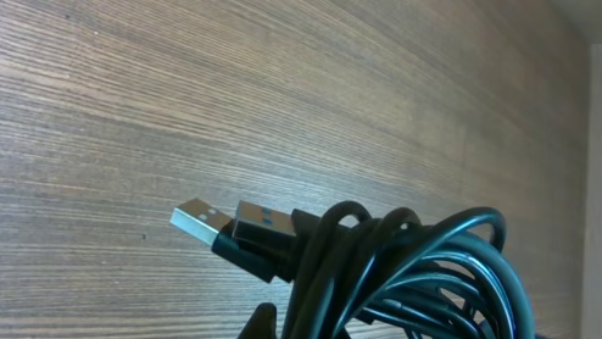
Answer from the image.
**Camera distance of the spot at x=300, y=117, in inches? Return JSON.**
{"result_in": 13.4}

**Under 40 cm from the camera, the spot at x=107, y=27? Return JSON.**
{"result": true}

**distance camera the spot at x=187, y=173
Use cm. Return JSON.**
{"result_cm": 27.5}

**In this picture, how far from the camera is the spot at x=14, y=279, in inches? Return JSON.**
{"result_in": 8.3}

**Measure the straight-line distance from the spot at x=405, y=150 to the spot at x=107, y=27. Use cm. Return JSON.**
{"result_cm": 30.2}

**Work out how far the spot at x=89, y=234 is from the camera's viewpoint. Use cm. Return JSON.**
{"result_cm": 23.5}

